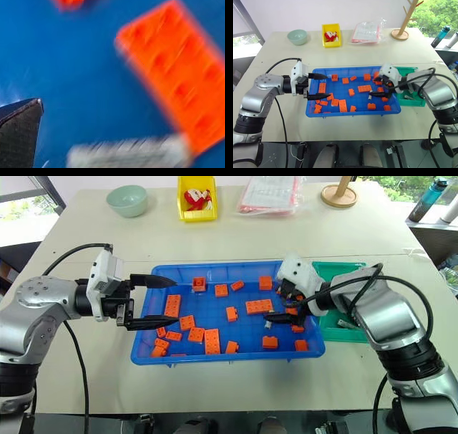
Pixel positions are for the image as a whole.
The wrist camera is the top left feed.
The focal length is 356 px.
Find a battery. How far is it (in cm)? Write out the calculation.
Location: (127, 157)
Endpoints: (66, 166), (191, 152)
Apparent size = sqrt((191 - 66)^2 + (166 - 152)^2) = 126 px
True size: about 5.1 cm
Distance = focal length * true size / apparent size = 356 * 5.1 / 126 = 14.4 cm
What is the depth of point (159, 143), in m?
0.143
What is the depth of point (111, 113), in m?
0.154
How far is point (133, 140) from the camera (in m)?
0.149
